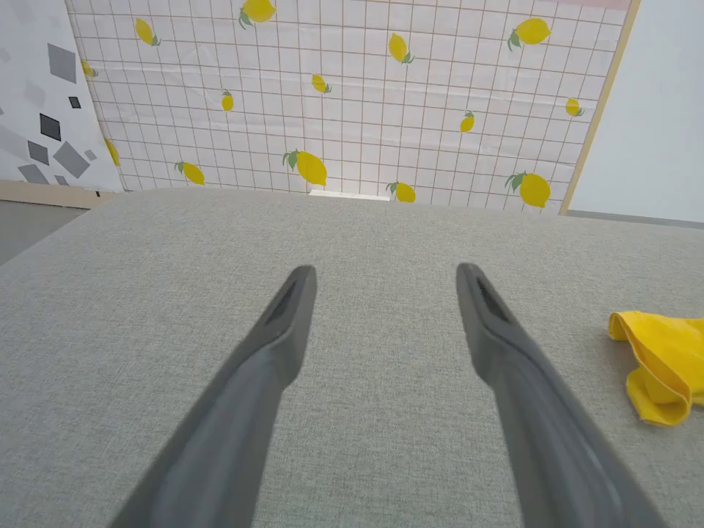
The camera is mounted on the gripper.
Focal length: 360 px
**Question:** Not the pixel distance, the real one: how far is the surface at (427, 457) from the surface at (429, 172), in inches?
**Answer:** 32.0 inches

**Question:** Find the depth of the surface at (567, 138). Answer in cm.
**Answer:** 80.9 centimetres

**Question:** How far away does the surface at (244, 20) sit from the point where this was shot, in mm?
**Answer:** 772 millimetres

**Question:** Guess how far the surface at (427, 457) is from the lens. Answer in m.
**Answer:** 0.183 metres

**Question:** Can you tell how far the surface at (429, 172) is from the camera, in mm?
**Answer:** 908 millimetres

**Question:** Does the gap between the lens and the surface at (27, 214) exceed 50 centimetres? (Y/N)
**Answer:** Y

